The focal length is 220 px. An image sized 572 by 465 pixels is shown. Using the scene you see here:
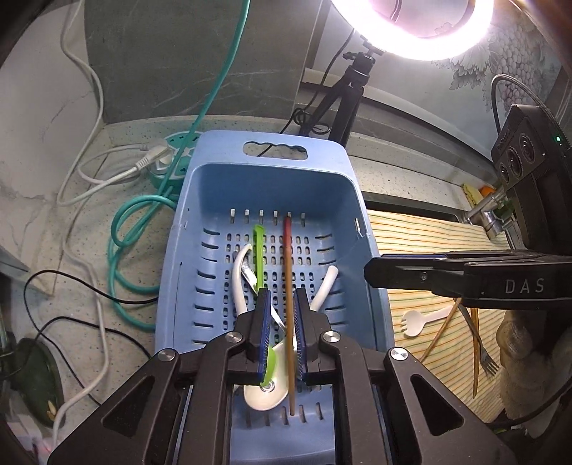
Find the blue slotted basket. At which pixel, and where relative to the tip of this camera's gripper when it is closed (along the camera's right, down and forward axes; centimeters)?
[200, 222], offset (-8.9, -5.2, 10.0)

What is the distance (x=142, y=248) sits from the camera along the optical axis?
23.2 cm

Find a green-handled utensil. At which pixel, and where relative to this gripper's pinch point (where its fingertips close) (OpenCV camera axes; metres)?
[257, 250], offset (-0.026, -0.020, 0.111)

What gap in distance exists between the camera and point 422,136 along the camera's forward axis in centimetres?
36.6

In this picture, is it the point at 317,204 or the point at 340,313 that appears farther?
the point at 317,204

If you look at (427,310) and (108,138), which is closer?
(427,310)

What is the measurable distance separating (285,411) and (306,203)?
0.773 feet

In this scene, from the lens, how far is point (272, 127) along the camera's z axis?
0.336 metres

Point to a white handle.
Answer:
[326, 286]

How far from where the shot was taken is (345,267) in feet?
0.742

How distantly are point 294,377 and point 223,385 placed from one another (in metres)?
0.152

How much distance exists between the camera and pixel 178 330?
0.146 metres

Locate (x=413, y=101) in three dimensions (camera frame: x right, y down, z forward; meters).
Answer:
(0.276, -0.285, 0.335)

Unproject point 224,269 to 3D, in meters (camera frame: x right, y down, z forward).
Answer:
(-0.062, 0.035, 0.231)

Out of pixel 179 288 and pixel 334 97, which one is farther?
pixel 334 97

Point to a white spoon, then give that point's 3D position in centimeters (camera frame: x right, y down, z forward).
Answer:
(266, 395), at (-1.4, 13.9, 15.7)

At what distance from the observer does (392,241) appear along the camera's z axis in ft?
0.857

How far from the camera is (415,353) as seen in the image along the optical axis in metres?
0.191

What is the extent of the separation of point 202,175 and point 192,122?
174 millimetres

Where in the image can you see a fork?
[482, 353]

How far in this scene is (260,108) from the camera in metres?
0.314

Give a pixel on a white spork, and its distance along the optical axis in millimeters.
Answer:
(414, 323), 208 millimeters

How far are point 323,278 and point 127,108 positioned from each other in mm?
417
